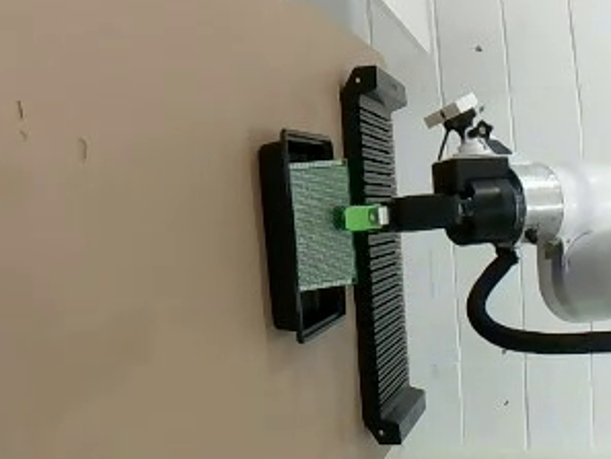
What distance separates the surface at (319, 140) from the camera?
~72.9 cm
Compare the surface at (332, 29) with the surface at (44, 270): which one is closer to the camera?
The surface at (44, 270)
Which is at a greater distance from the camera, the surface at (105, 167) or the surface at (332, 219)?
The surface at (332, 219)
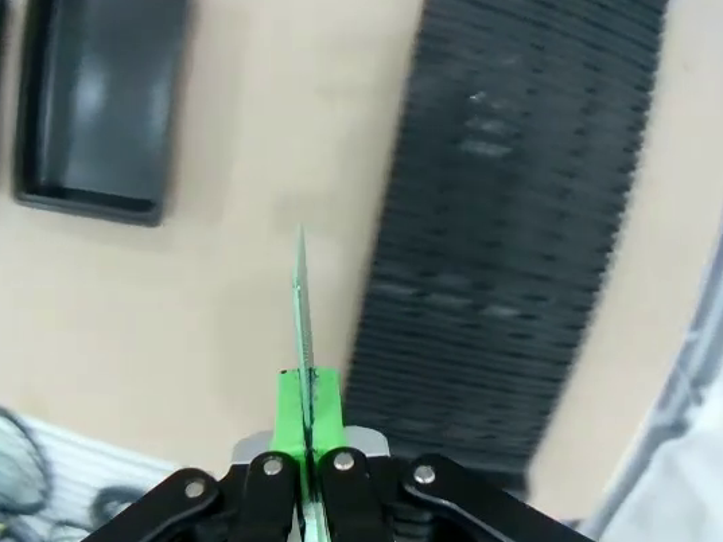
What distance separates the surface at (6, 74) from the camera?
~30.4 cm
Compare the surface at (598, 49) with the surface at (494, 502): which one is closer to the camera?
The surface at (494, 502)
Which is at a greater distance from the camera, the surface at (19, 238) or the surface at (560, 20)?
The surface at (19, 238)
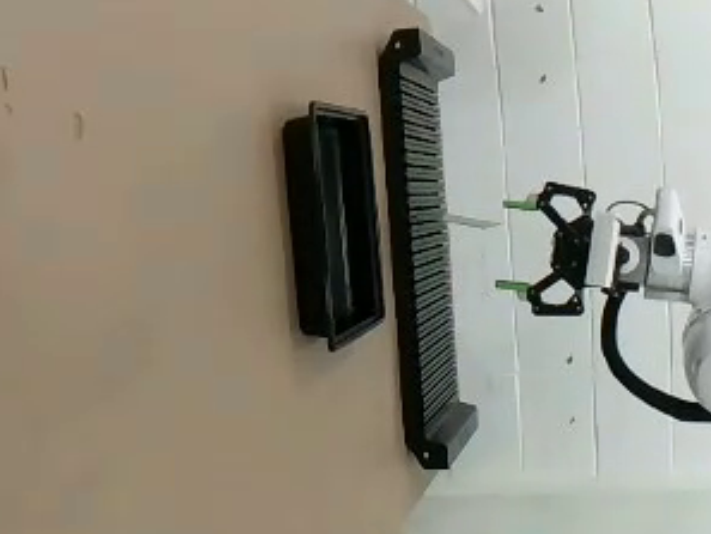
What distance separates the surface at (262, 288) from the camera?
~59.8 cm
Which is at a greater distance from the camera, the surface at (551, 341) or the surface at (68, 116)?
The surface at (551, 341)
